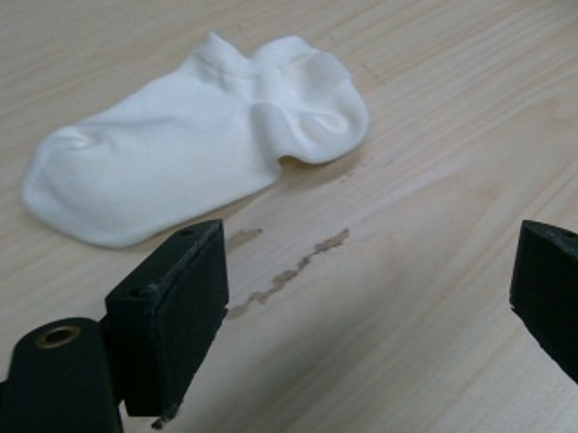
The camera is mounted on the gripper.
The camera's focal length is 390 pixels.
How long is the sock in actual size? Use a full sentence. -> Judging from the image, the sock is about 14.5 cm long.
